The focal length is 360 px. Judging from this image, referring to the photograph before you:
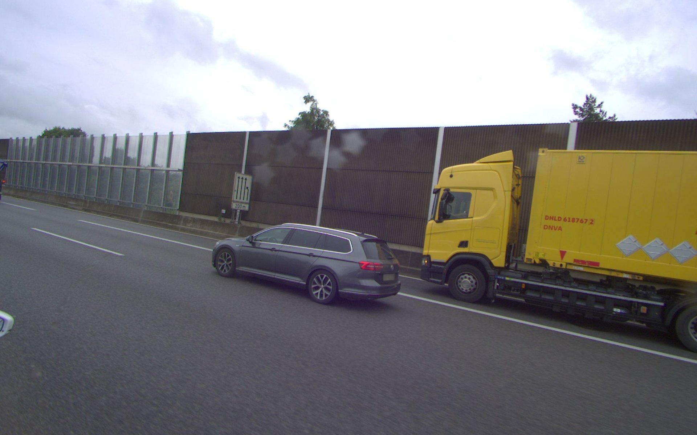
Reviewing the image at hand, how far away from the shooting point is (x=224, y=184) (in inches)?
889

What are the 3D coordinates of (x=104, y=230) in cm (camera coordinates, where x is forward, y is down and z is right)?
(1541, 13, -1056)

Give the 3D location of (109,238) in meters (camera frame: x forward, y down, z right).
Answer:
(12.63, 0.38, -8.50)

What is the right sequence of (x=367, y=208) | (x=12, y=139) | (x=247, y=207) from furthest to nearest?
(x=12, y=139), (x=247, y=207), (x=367, y=208)

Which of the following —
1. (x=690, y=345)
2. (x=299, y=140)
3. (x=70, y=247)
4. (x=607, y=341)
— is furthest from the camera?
(x=299, y=140)

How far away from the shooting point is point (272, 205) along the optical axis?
67.1 ft

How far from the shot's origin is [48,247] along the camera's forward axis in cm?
890

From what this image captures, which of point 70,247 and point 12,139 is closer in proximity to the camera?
point 70,247

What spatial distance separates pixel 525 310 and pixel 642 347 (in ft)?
8.54

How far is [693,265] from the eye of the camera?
7310mm

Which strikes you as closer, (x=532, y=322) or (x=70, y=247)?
(x=532, y=322)

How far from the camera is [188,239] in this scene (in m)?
16.9

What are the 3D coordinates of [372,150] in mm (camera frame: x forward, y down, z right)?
(17431, -3604, 1071)

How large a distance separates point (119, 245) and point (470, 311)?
34.2 ft

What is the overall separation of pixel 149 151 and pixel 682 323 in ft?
102

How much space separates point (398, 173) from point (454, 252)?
7.59m

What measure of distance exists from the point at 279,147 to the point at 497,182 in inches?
551

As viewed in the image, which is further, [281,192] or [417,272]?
[281,192]

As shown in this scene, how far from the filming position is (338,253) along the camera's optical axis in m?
6.84

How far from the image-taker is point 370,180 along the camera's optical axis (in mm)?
17455

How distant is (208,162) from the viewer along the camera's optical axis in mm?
23439

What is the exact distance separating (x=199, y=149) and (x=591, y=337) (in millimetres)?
23542

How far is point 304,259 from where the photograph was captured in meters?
7.17
